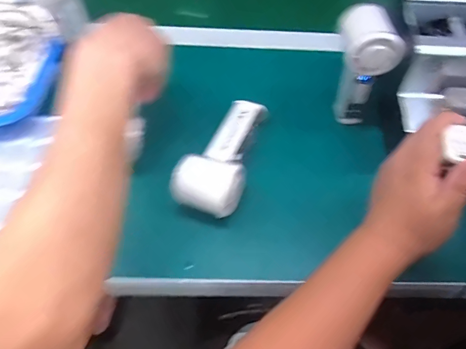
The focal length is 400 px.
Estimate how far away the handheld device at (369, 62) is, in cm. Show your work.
Endpoints: (364, 3), (359, 123)
Physical span: about 14.4 cm
Apparent span = sqrt((364 - 359)^2 + (123 - 3)^2) = 120 px
Depth = focal length * physical span / apparent span = 400 * 14.4 / 120 = 48.0 cm
